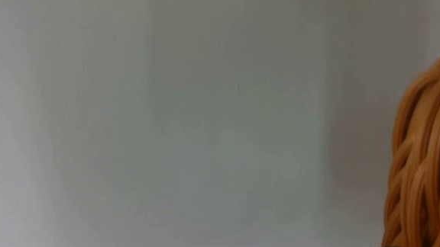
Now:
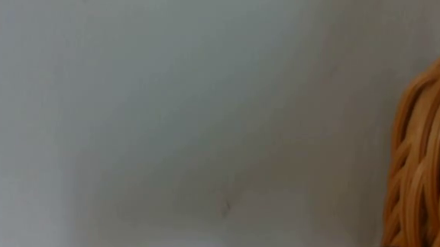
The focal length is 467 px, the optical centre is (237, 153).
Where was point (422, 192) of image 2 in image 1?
moved
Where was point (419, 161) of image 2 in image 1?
moved
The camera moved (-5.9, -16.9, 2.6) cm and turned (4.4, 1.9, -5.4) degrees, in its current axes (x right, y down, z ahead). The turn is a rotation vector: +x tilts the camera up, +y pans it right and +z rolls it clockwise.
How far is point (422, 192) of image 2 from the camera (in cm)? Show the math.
Same point in image 1: it moved, so can't triangulate
Depth by eye ≈ 11.2 cm
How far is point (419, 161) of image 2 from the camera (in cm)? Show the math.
Same point in image 1: it moved, so can't triangulate
Depth by eye ≈ 11.3 cm
